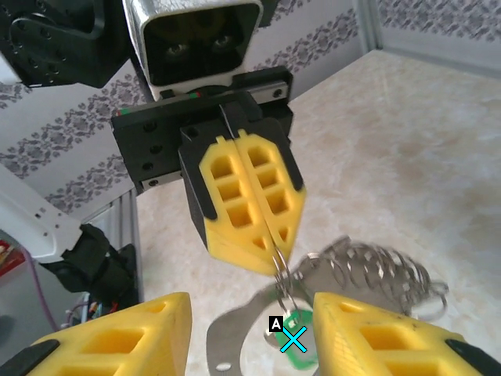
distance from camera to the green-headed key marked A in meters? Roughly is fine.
0.14m.
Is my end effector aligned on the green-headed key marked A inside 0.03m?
No.
